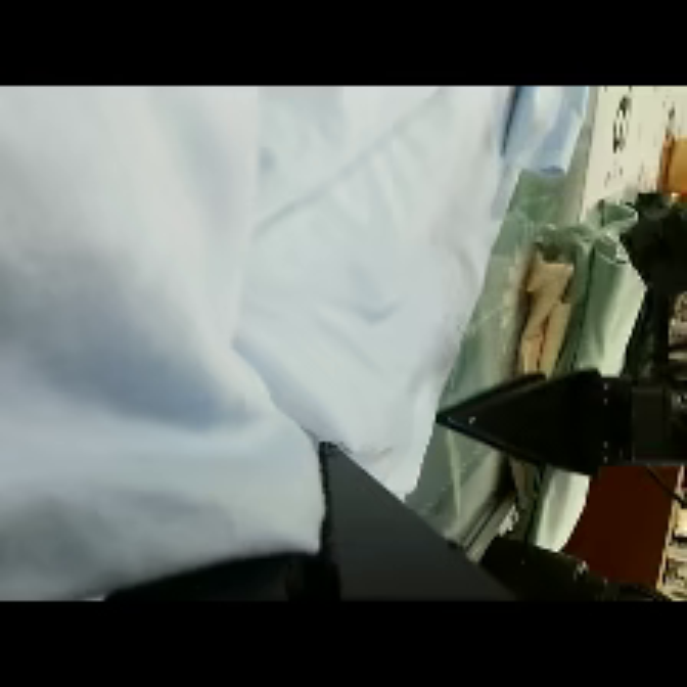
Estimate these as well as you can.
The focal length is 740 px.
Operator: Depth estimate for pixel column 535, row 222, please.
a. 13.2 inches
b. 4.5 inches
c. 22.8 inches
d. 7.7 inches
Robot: c.
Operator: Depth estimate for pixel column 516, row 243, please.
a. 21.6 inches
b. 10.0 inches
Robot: a.
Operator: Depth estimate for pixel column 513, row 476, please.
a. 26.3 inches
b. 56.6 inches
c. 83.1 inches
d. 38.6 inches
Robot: a.
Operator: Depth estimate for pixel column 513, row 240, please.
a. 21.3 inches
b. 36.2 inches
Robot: a.
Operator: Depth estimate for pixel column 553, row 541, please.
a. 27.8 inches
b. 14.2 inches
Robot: a.
